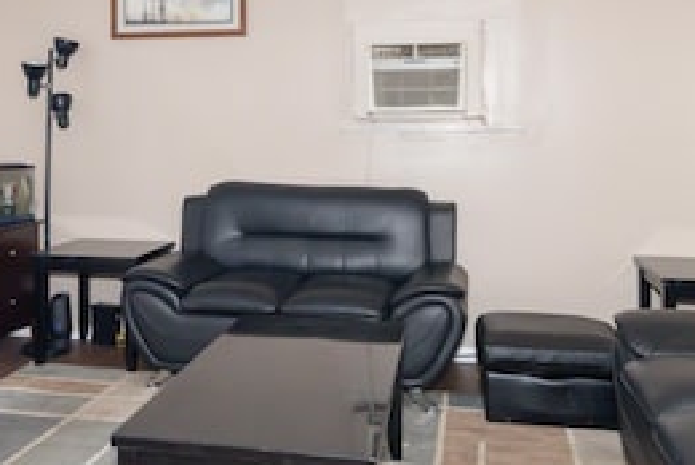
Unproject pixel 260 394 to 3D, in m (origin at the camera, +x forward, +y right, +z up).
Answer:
(2.49, -0.26, -0.47)

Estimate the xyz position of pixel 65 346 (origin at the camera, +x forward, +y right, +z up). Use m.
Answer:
(4.67, -1.61, -0.64)

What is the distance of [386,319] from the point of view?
383 centimetres

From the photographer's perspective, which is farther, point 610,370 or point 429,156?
point 429,156

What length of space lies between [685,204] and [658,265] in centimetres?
61

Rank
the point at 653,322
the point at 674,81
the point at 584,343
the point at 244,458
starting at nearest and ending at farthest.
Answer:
1. the point at 244,458
2. the point at 653,322
3. the point at 584,343
4. the point at 674,81

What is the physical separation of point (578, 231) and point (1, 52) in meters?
3.60

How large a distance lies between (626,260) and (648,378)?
2025 millimetres

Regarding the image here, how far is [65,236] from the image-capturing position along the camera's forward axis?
5.08 m

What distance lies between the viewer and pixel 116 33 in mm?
4885

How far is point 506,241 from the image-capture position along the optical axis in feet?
15.5

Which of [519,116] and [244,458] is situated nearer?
[244,458]

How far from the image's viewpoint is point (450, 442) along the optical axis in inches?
139

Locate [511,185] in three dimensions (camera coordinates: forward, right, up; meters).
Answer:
(4.69, 0.89, 0.27)

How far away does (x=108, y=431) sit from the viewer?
3.50m

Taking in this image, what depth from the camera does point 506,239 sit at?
15.5 ft

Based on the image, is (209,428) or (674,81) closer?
(209,428)

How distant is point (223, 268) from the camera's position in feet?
14.5

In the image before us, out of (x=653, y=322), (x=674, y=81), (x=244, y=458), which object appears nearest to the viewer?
(x=244, y=458)

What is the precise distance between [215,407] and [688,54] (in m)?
3.36

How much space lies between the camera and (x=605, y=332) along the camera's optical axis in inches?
153

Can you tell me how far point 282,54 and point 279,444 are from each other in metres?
3.13

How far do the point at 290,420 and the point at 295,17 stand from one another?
9.99ft
